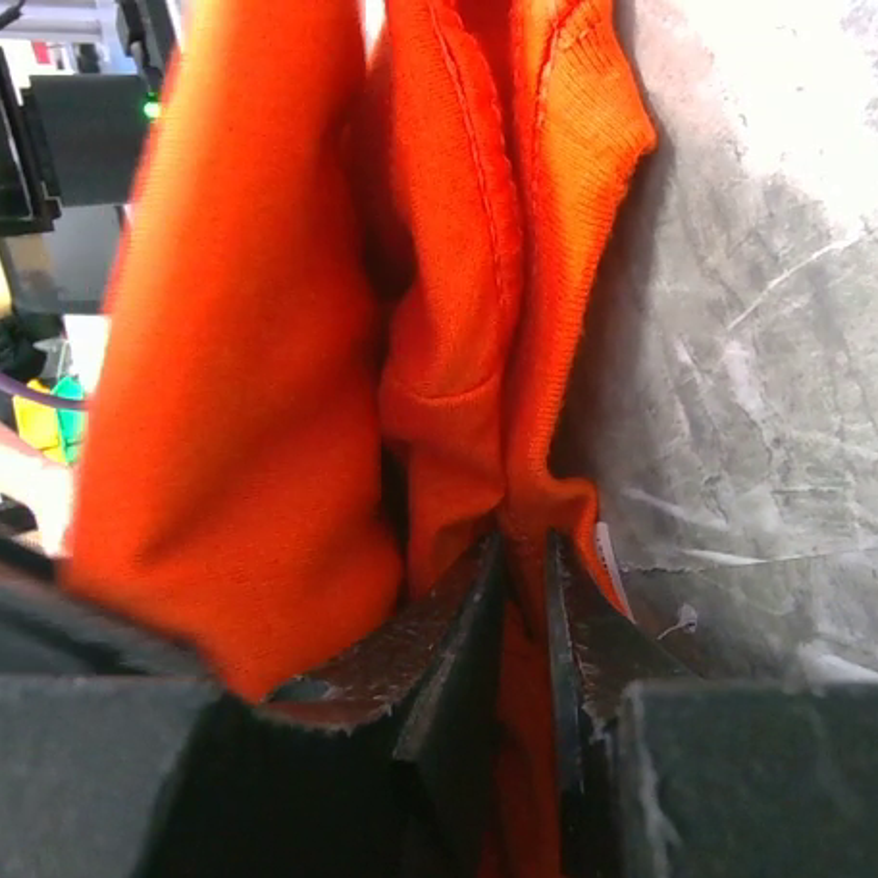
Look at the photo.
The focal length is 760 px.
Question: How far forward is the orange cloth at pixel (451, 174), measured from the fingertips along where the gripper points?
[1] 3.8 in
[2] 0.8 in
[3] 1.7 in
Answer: [2] 0.8 in

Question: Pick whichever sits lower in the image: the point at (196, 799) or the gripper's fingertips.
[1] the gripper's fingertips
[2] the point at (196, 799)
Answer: [2] the point at (196, 799)

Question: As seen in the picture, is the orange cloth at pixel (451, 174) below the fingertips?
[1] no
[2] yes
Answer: [1] no

